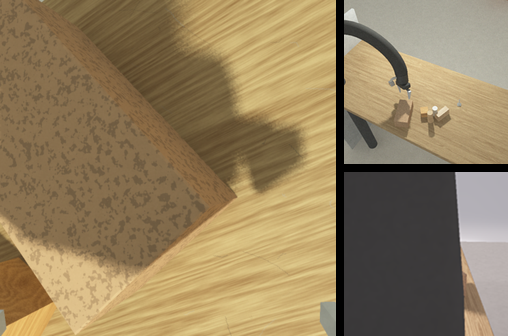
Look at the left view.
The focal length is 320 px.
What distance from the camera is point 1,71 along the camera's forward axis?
144mm

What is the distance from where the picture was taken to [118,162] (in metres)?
0.12

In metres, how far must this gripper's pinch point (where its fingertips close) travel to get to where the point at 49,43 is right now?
0.11

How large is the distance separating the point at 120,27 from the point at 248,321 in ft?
0.57

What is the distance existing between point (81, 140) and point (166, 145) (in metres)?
0.03

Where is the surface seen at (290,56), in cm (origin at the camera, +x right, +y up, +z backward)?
(5.9, 5.4, -15.3)

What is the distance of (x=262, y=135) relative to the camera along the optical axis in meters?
0.16

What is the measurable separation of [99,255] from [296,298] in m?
0.10

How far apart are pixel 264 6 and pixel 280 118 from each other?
0.188ft

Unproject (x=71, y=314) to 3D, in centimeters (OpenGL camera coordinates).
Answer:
(-3.8, -5.7, -12.7)

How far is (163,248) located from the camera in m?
0.11

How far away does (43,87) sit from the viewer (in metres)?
0.14

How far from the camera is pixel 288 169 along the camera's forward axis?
0.498ft

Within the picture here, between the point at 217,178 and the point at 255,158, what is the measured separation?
2.2cm

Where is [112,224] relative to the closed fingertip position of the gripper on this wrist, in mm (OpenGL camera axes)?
(-19, 22, -28)

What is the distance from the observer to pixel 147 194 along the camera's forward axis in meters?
0.12

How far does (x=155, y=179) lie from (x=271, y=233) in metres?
0.07

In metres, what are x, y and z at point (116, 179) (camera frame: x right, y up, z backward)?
(-0.019, -0.004, -0.121)

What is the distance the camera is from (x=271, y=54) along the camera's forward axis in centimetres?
15.6

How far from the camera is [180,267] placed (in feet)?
0.56
